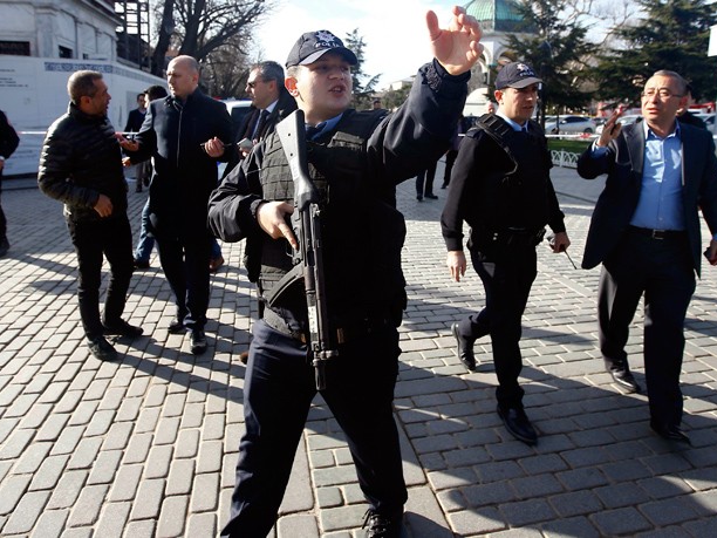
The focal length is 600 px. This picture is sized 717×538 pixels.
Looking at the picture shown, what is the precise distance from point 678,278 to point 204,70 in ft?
156

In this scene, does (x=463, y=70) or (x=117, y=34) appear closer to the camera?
(x=463, y=70)

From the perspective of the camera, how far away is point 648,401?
154 inches

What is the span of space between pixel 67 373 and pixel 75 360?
10.0 inches

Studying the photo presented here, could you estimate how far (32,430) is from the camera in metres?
3.59

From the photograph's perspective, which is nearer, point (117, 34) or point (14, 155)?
point (14, 155)

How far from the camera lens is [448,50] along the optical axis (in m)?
1.85

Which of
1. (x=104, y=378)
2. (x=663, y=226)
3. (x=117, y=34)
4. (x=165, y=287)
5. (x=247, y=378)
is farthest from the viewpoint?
(x=117, y=34)

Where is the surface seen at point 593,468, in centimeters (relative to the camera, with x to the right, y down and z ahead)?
(127, 108, 331)

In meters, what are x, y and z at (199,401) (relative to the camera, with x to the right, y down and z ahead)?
(-1.08, 0.90, 4.03)

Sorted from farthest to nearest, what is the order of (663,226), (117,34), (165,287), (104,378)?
(117,34)
(165,287)
(104,378)
(663,226)

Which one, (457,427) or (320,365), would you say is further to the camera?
(457,427)

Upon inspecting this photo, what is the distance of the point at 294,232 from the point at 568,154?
21.4 m

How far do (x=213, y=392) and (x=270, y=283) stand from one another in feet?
6.73

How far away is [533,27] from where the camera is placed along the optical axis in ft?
96.8

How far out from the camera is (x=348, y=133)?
7.22ft

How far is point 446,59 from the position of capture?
1850 millimetres

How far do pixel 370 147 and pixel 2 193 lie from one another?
46.3ft

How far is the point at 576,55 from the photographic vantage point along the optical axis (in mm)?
28332

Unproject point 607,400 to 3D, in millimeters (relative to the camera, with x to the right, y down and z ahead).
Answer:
(1663, 878, 4090)

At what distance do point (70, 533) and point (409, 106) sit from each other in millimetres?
2407

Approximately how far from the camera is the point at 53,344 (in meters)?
4.98

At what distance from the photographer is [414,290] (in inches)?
262
